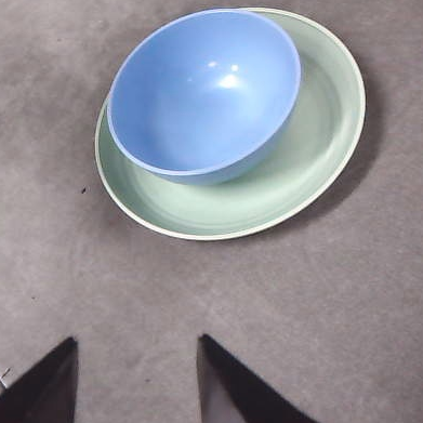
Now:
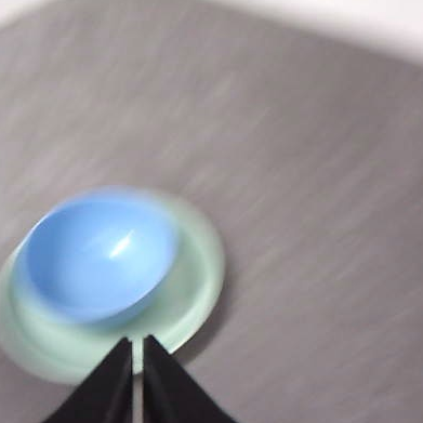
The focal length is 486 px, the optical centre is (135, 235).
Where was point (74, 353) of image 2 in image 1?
[192, 206]
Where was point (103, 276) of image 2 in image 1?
[212, 116]
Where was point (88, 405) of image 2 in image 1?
on the gripper
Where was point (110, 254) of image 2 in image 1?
[219, 89]
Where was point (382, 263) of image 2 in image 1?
out of view
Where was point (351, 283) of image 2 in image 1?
out of view
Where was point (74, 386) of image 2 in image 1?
[194, 243]
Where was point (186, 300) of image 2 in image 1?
[319, 133]
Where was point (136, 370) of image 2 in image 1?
[265, 221]
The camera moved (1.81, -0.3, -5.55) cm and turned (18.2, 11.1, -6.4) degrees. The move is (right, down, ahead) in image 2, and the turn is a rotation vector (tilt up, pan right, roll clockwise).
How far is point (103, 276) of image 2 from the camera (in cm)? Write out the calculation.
In image 1: (212, 116)
Lens distortion: small
With the camera's turn undone = (212, 116) rotated by (-18.2, -11.1, 6.4) degrees = (120, 277)
Shift in x = 120 − 103 = 17 px
Pixels from centre = 120 − 135 = -15 px
Depth = (focal length × move right − pixels from centre × move ahead) / shift = (486 × 1.81 − (-15) × (-5.55)) / 17 = (879.66 − 83.25) / 17 = 796.41 / 17 = 46.8 cm
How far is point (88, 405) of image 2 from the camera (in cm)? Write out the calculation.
In image 1: it moves with the camera, so can't triangulate
Depth ≈ 8.7 cm
